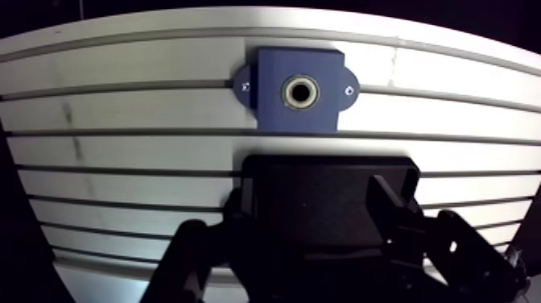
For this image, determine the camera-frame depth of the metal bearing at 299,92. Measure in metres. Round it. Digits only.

0.27

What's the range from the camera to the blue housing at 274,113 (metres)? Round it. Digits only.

0.27

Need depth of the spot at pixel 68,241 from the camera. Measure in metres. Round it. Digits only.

0.39

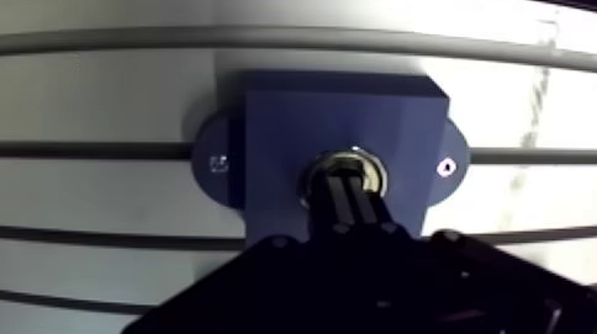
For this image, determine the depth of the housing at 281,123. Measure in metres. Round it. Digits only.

0.17

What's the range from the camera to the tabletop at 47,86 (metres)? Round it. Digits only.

0.18

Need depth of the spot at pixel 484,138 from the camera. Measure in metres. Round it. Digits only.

0.20

